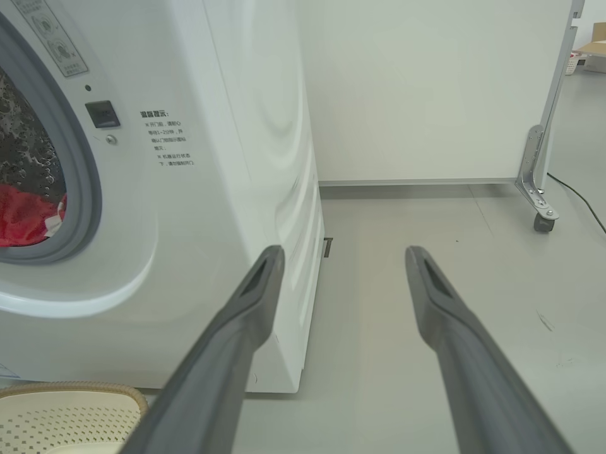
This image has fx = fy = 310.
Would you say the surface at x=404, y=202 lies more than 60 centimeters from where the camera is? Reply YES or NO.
YES.
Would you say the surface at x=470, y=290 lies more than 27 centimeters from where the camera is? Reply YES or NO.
YES.
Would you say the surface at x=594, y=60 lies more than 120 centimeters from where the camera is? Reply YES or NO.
YES.
